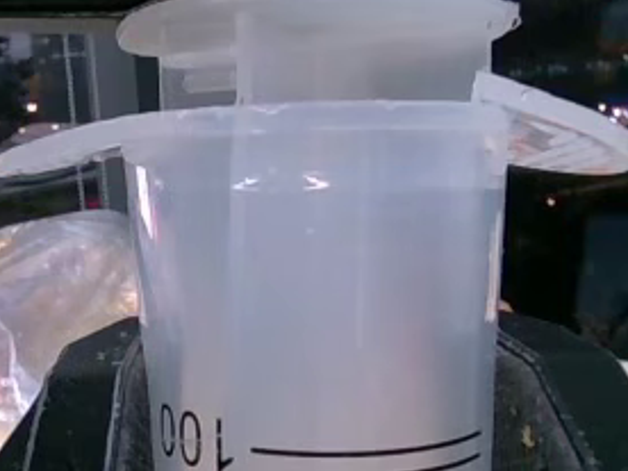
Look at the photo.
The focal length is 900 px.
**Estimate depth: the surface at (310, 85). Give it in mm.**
80 mm, roughly.

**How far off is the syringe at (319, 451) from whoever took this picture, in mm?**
Around 74 mm.

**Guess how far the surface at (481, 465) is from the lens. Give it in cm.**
Estimated at 8.0 cm.

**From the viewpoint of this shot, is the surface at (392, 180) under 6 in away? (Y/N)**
Y

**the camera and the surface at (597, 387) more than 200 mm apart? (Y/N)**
N

